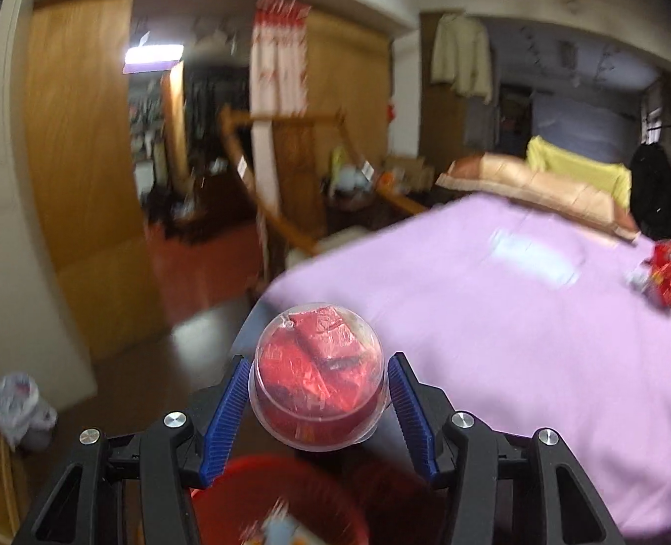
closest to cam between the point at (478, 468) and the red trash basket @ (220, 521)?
point at (478, 468)
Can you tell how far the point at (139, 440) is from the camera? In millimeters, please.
64
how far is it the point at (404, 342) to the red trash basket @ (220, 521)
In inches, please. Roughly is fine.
14
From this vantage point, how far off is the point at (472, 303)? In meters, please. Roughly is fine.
0.27
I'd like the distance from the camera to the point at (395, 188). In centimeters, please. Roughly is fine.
218
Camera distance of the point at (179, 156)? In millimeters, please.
3130
